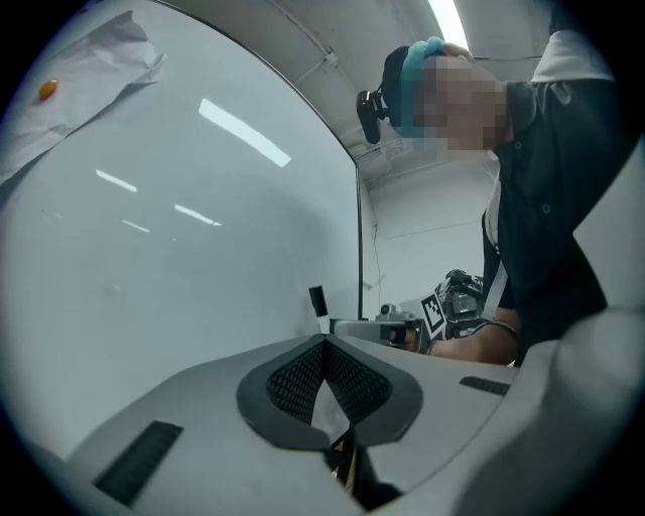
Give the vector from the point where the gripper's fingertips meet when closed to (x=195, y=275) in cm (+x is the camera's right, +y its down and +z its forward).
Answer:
(-13.5, -3.6, 1.4)

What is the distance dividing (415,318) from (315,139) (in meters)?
0.460

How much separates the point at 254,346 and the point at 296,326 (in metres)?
0.073

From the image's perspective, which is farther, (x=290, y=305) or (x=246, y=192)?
(x=290, y=305)

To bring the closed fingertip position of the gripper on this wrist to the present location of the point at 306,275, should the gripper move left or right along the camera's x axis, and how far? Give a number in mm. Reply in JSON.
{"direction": "left", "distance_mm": 36}

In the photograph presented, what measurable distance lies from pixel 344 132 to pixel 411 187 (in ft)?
4.084

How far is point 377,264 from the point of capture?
6.398ft

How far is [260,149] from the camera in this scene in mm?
205

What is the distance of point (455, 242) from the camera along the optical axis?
1494 mm

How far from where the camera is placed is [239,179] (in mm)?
175

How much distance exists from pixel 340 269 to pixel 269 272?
0.592 feet

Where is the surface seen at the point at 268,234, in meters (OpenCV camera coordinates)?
(-0.077, -0.033, 0.205)

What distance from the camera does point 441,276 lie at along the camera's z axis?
1488 millimetres

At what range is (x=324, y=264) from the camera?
0.975ft

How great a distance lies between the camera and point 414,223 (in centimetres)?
183.5

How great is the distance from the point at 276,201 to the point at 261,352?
21.0 centimetres

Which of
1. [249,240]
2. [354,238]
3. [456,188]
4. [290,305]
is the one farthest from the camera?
[456,188]

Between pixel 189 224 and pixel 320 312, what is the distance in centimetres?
17.6

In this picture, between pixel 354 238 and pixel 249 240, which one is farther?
pixel 354 238

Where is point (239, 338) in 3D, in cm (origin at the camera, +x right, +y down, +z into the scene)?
(-9.6, 9.2, 14.9)

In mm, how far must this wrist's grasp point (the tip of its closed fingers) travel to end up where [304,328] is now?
142

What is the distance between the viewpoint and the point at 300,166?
282 mm

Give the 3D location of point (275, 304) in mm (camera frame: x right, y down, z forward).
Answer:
(-65, 64, 198)

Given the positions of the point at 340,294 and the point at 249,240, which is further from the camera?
the point at 340,294

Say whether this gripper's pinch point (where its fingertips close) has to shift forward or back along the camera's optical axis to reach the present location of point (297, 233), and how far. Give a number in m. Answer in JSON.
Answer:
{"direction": "forward", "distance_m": 0.142}

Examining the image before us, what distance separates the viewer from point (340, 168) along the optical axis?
0.432 m

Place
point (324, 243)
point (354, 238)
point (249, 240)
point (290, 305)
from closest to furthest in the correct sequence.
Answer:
point (249, 240) → point (290, 305) → point (324, 243) → point (354, 238)
